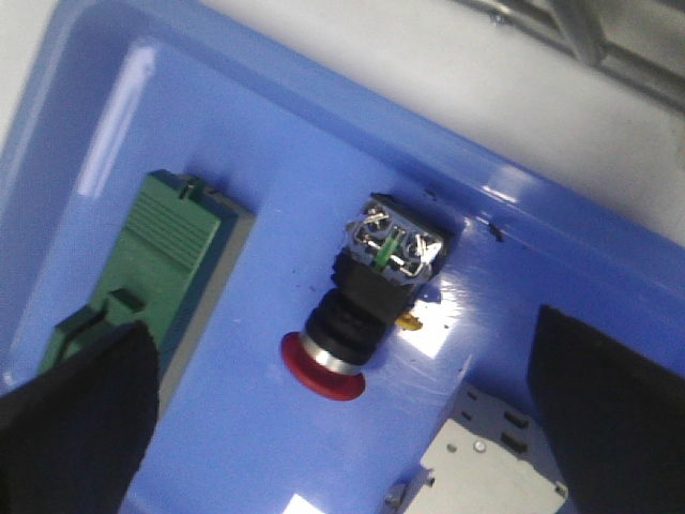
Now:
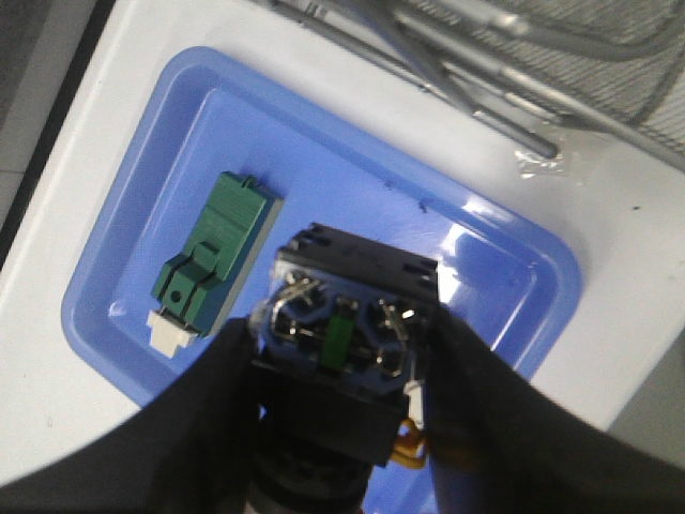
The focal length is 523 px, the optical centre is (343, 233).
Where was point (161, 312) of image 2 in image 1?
hidden
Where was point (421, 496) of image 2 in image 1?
out of view
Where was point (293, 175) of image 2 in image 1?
[270, 174]
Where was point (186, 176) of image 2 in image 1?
[105, 176]
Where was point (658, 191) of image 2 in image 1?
out of view
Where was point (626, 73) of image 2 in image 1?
out of view
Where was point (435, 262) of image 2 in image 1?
moved
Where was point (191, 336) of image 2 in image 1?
hidden
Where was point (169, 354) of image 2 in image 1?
hidden
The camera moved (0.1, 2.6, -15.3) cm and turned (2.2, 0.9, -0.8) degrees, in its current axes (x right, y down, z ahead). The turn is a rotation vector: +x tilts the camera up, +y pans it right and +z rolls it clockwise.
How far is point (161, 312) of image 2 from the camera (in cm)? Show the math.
Match in image 1: hidden, so can't triangulate
Estimated depth ≈ 38.6 cm
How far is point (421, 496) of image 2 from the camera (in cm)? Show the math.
Match in image 1: out of view, so can't triangulate
Estimated depth ≈ 35.3 cm
